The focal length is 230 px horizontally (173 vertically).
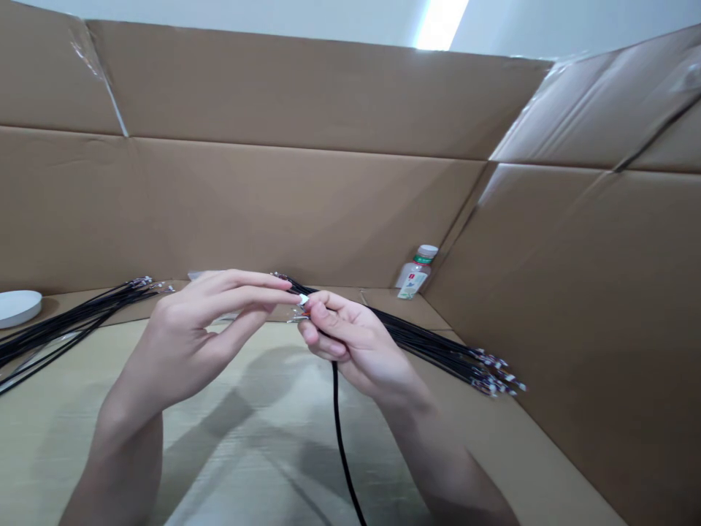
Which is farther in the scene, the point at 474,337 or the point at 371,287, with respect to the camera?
the point at 371,287

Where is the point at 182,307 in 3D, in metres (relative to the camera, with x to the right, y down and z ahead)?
(-0.097, 0.035, 0.114)

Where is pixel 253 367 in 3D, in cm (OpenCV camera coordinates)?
(-17.4, 25.4, 38.3)

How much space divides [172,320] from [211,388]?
348mm

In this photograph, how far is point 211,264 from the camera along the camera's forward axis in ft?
1.84

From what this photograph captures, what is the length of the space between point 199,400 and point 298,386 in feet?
0.53

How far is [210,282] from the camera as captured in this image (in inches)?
5.60

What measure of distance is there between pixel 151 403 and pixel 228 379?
0.997 feet

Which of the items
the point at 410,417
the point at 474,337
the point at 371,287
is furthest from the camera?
the point at 371,287

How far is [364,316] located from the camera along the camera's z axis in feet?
0.71

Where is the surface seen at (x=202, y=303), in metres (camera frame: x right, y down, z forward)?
(-0.086, 0.032, 0.119)

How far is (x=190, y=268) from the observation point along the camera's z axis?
541 mm

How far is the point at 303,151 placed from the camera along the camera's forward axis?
45.3 centimetres

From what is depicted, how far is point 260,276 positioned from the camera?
0.16m

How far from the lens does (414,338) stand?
539 mm

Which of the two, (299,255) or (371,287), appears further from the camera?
(371,287)

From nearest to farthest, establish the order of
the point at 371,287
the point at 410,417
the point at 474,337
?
the point at 410,417
the point at 474,337
the point at 371,287

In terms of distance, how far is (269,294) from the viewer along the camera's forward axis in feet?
0.48

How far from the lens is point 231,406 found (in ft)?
1.04

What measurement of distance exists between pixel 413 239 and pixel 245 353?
1.759 feet

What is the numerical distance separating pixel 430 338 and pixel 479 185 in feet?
1.48

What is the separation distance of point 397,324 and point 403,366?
1.277 ft

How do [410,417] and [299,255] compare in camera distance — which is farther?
[299,255]
